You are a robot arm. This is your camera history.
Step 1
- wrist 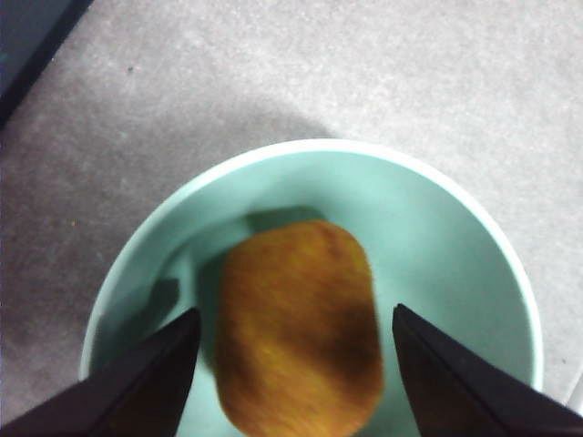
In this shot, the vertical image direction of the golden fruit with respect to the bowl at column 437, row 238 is down.
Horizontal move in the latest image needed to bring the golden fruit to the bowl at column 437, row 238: right.
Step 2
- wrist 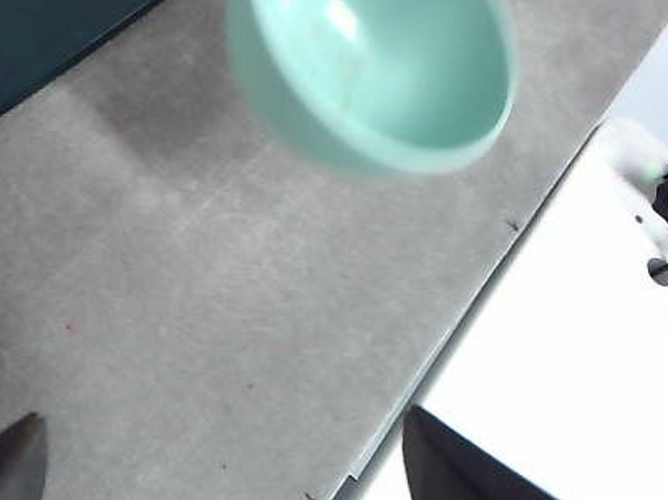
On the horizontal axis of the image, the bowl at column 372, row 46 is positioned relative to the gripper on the right.
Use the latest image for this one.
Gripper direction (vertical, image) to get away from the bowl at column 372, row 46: down.
